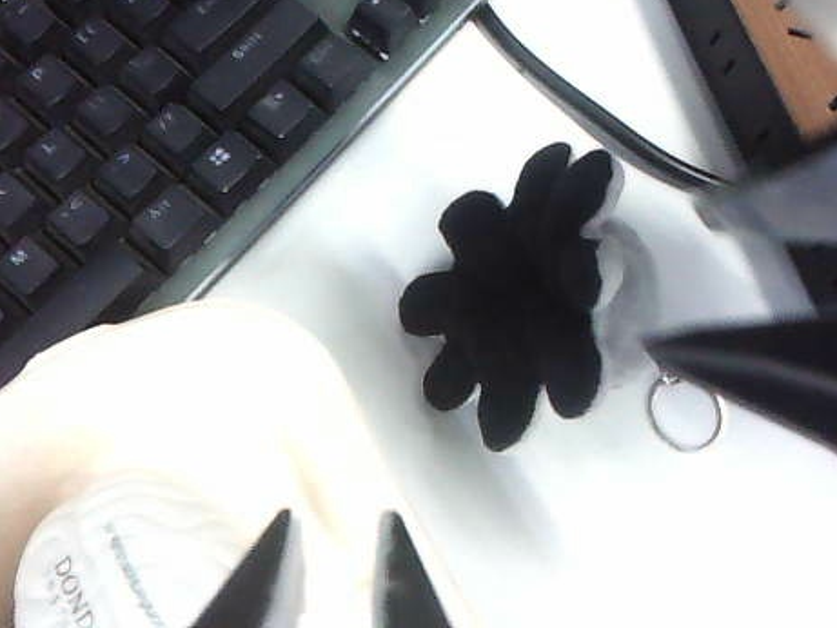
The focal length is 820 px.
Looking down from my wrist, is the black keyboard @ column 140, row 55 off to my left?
Yep.
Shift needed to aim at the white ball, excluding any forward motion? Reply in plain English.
The end effector points straight at the white ball after shifting 6.0 cm to the left and 9.3 cm down.
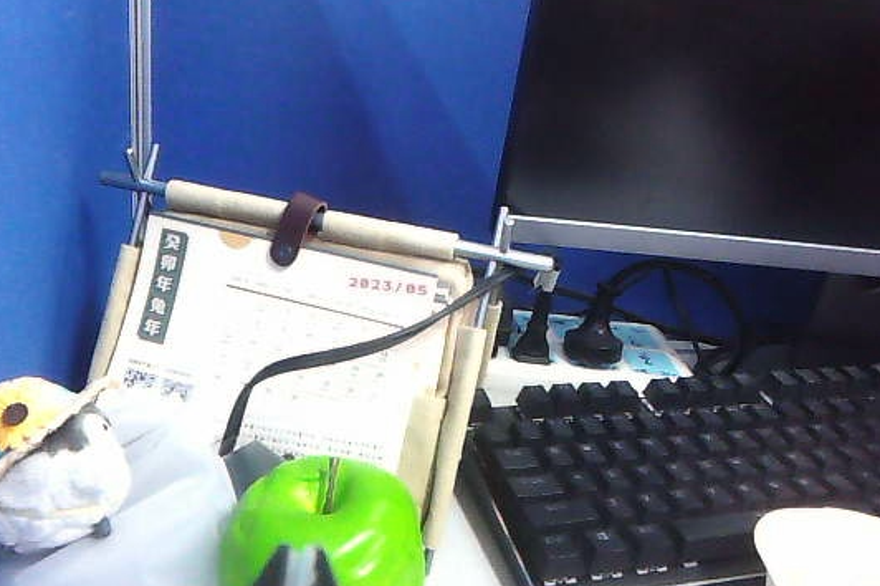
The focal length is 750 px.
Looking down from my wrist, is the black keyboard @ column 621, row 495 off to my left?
Nope.
